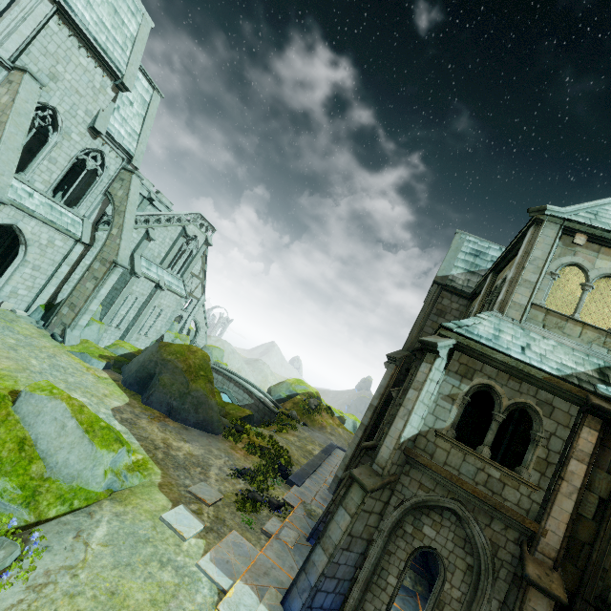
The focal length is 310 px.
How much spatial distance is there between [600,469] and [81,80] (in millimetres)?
28359

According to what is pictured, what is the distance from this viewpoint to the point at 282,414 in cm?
3114

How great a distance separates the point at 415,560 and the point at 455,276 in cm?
1562

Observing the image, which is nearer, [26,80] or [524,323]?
[524,323]

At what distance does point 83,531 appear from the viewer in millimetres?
7188

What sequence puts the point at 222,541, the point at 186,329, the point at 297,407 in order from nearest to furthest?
the point at 222,541, the point at 297,407, the point at 186,329

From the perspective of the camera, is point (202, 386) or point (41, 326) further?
point (41, 326)

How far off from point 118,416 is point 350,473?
10689 mm

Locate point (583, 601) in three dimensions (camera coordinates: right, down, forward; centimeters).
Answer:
(618, 658, 678)

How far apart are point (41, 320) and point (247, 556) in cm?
1956

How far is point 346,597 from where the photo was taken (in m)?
7.87

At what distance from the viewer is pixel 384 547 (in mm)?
8195

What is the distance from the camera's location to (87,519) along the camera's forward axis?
7.55m

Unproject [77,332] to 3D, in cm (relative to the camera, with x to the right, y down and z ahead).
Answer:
(-1392, 166, 1867)

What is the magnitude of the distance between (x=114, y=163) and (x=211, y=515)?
22.4 metres

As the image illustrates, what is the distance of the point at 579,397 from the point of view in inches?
308

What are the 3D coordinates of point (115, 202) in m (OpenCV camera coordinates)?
(-12.89, -6.94, 20.67)

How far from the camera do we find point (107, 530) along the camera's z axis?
7.46m

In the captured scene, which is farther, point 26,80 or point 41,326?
point 41,326

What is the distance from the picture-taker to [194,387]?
56.6 ft

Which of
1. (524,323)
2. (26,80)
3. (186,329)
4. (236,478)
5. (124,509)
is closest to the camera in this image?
(124,509)

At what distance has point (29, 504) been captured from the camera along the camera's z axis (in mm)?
7602

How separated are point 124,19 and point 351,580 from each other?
30.1 metres
